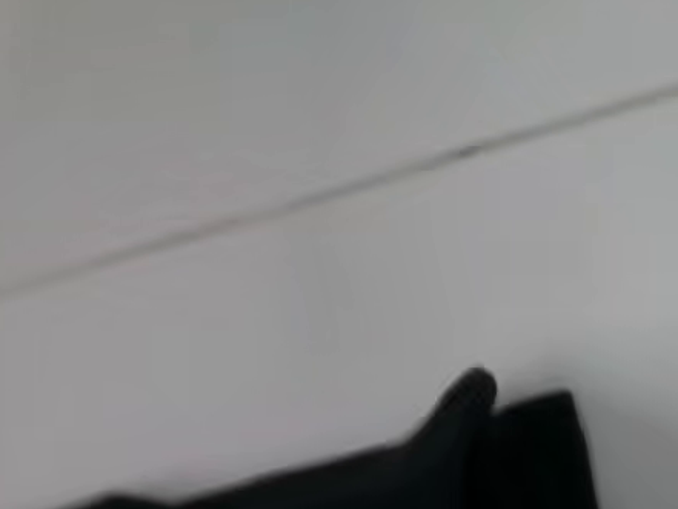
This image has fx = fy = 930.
The depth of the spot at (351, 229) is thirty-five centimetres.
Of the spot at (25, 168) and the spot at (166, 428), the one farther from the camera is the spot at (25, 168).
The depth of the spot at (248, 491) is thirty-one centimetres.
The spot at (255, 277) is at a depth of thirty-seven centimetres.
The spot at (248, 491) and the spot at (255, 277) are nine centimetres apart.
As the crow flies, the spot at (351, 229) to the spot at (53, 122) is twenty-five centimetres.
Looking through the camera, the spot at (53, 122) is about fifty-three centimetres away.
